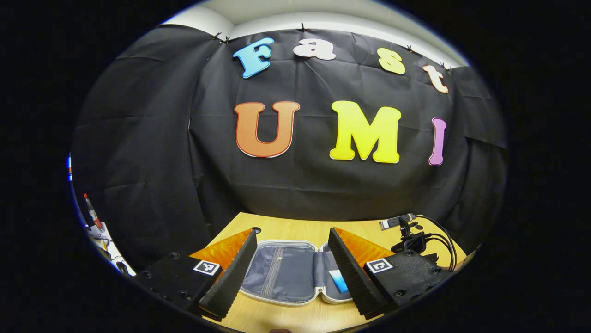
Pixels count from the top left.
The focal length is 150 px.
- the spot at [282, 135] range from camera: 24 inches
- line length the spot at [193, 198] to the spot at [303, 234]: 22 inches
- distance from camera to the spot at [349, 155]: 23 inches
